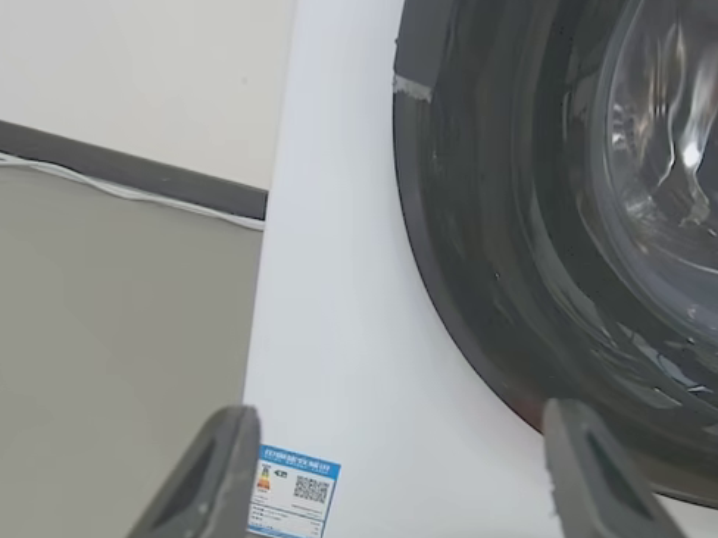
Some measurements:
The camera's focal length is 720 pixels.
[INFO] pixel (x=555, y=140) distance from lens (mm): 386
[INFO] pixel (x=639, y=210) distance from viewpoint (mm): 420
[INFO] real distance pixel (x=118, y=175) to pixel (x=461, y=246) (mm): 809
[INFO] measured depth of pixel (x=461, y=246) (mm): 403
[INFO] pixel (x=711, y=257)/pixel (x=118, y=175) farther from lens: pixel (x=118, y=175)
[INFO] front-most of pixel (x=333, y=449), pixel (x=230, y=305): pixel (x=333, y=449)
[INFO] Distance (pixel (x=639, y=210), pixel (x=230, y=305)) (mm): 580
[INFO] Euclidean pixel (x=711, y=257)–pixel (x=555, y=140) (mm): 136
